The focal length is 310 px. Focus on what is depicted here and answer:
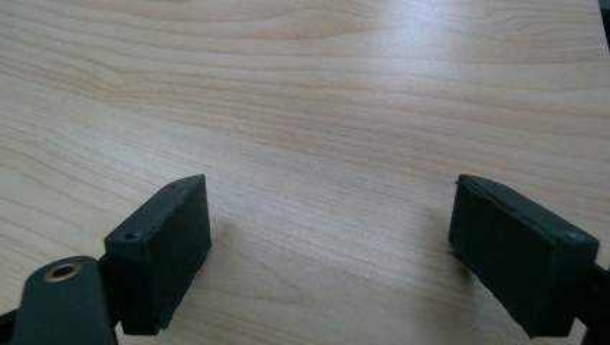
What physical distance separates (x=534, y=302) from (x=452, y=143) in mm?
72

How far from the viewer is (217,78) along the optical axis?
0.461ft

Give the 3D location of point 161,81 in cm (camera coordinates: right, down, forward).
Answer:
(-6.4, -4.2, 14.0)

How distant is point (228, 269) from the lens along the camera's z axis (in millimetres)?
100

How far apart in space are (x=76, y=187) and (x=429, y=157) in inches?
5.24

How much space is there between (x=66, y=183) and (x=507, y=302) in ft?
0.47

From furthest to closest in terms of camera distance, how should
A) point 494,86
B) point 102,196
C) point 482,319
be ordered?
point 494,86 → point 102,196 → point 482,319

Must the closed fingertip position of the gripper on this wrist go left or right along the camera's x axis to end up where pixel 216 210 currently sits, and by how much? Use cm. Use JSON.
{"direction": "left", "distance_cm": 4.0}

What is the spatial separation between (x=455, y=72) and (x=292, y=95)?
7.5 cm

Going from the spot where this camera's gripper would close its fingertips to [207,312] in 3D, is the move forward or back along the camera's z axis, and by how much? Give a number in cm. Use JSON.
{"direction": "back", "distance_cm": 1.9}

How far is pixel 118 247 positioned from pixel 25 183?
88 mm

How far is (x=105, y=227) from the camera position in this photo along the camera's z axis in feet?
0.35

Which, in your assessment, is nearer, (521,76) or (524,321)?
(524,321)

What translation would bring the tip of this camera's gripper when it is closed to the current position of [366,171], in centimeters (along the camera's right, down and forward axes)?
(1.4, -0.9, 0.5)

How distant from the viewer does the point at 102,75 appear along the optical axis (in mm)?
143

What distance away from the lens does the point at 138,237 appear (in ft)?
0.20

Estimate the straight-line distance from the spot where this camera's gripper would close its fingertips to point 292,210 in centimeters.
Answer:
1.4

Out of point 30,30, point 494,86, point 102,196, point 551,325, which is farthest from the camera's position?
point 30,30

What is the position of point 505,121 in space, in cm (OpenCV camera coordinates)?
(8.3, -2.1, 12.8)

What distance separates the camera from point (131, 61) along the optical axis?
0.15 meters

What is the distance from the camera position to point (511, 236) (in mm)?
69

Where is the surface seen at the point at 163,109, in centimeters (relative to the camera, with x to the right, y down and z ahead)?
(-6.0, -2.7, 13.3)

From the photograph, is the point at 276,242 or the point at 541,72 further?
the point at 541,72

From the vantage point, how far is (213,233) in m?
0.11

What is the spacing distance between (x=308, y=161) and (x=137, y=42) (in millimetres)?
109

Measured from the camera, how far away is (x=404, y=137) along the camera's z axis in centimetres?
12.5

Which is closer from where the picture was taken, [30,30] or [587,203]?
[587,203]
